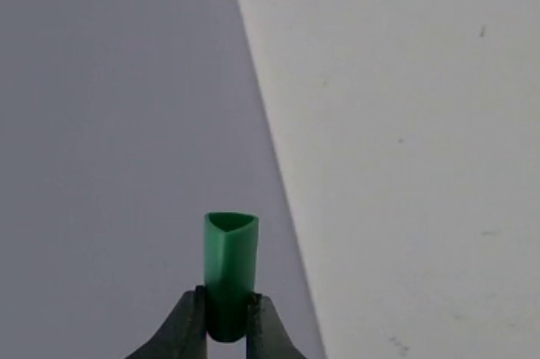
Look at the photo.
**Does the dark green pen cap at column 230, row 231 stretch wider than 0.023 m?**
No.

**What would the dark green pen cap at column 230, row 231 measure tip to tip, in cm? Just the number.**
3.1

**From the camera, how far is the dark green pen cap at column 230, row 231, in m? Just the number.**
0.131

